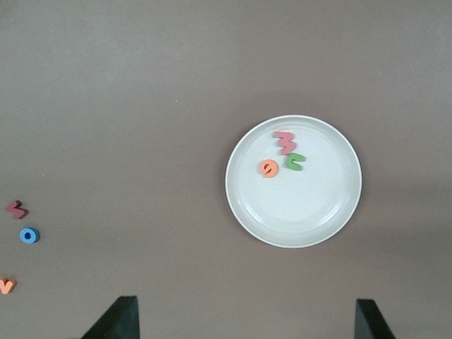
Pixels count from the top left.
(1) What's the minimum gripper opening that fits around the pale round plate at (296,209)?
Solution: ~0.198 m
